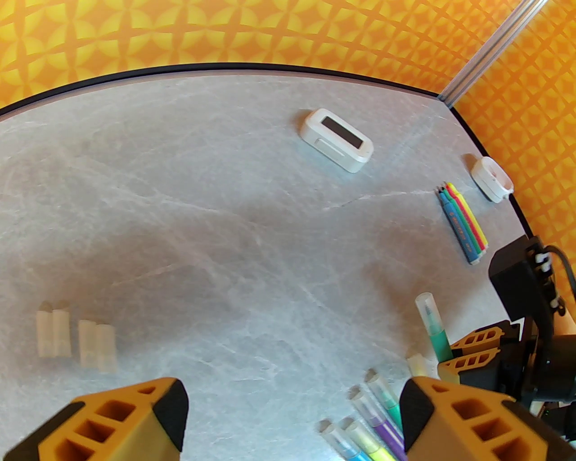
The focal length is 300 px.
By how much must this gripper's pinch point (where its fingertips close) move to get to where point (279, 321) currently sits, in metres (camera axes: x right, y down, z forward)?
(-0.001, 0.021, 0.157)

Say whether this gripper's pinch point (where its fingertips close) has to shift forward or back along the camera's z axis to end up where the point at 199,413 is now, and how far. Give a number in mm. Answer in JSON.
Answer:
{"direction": "forward", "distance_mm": 101}

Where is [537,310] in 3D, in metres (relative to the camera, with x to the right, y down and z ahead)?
(0.164, 0.045, 0.139)

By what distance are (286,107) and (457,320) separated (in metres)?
0.35

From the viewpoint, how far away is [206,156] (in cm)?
29.6

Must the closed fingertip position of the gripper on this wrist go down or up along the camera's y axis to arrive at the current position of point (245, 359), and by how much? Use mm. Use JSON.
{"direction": "down", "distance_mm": 46}

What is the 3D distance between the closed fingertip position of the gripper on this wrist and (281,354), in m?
0.15

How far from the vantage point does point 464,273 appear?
0.36 metres

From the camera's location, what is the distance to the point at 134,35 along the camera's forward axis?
276 millimetres

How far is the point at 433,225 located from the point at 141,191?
0.35m

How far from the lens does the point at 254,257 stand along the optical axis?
0.27 m

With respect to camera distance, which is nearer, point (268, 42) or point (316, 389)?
point (316, 389)

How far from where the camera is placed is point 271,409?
21.3 cm

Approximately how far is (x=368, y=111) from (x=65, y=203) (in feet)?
1.45

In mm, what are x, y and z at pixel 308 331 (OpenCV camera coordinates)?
(18, 76, 253)

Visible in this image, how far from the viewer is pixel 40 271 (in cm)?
18.7

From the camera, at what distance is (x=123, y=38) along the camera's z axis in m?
0.27

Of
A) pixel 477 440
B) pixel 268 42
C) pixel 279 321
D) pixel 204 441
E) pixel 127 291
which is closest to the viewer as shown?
pixel 477 440

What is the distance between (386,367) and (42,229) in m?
0.35

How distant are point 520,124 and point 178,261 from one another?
2.560 feet

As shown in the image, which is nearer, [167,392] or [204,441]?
[167,392]

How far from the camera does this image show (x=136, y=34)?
0.906ft

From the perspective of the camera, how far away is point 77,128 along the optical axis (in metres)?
0.25

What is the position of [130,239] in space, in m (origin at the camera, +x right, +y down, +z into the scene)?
(-0.133, -0.003, 0.232)

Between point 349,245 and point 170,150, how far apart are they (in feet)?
0.69

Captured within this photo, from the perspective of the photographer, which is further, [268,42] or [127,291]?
[268,42]

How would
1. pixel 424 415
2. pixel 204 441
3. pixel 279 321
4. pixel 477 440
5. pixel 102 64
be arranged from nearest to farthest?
pixel 477 440 → pixel 424 415 → pixel 204 441 → pixel 279 321 → pixel 102 64
